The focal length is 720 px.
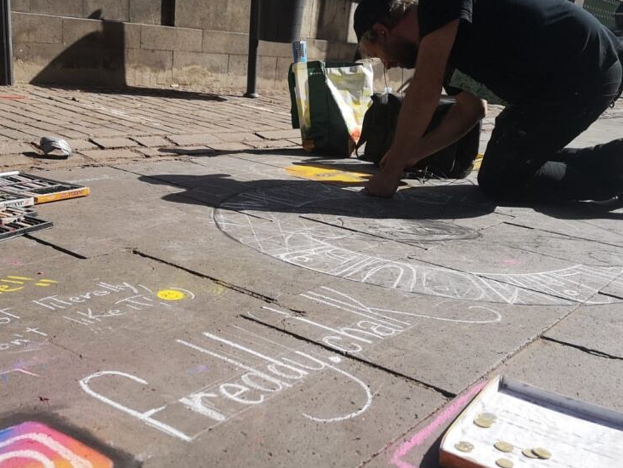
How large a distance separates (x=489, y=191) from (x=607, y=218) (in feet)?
2.20

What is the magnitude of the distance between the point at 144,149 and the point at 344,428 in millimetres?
3672

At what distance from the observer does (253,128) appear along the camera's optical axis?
6.56m

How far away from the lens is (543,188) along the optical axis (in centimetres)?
441

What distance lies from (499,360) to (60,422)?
49.0 inches

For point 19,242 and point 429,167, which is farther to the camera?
point 429,167

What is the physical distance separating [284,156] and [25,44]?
11.5 ft

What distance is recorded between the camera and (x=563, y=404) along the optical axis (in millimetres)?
1801

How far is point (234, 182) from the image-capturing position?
430cm

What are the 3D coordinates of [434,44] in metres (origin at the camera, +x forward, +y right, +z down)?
(3.67, 0.61, -0.93)

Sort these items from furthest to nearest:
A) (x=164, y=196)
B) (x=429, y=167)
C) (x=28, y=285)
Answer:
(x=429, y=167) > (x=164, y=196) > (x=28, y=285)

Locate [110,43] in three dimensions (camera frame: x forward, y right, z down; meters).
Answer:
(7.99, -2.22, -2.09)

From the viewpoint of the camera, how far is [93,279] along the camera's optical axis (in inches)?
97.2

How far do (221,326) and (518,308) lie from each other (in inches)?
43.0

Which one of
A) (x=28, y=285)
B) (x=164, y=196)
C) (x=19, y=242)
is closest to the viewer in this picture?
(x=28, y=285)

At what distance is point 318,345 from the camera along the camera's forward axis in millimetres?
2109

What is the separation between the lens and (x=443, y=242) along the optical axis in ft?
11.1

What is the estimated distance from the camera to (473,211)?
13.5 feet

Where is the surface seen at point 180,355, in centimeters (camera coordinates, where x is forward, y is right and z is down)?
(197, -36, 33)

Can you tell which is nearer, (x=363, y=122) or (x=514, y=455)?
(x=514, y=455)

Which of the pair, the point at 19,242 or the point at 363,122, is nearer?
the point at 19,242

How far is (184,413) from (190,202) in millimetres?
2120

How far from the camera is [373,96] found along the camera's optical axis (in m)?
5.08
